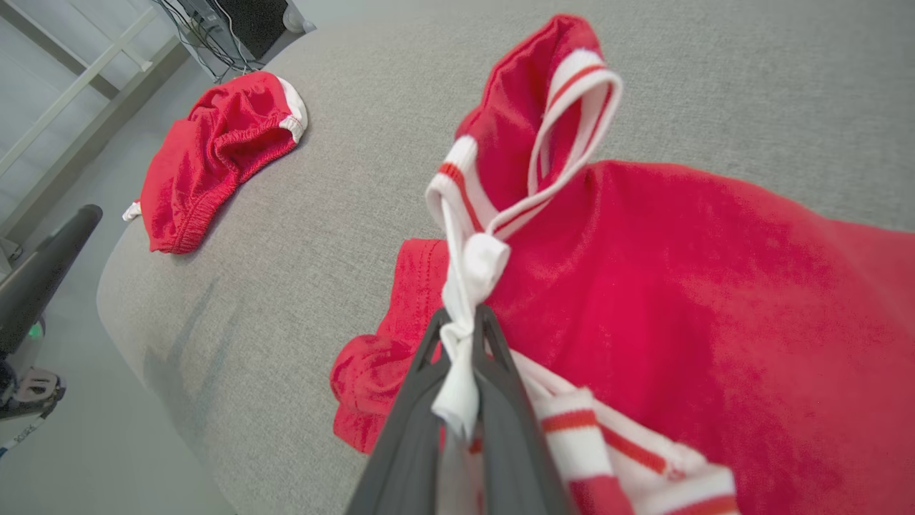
Prompt: Tell me how long the garment near (239, 131) is, end to end. Answer in m.
Response: 0.181 m, roughly.

Prompt: For this image, determine the depth of the garment near (239, 131). Answer in m.
Response: Close to 0.297 m.

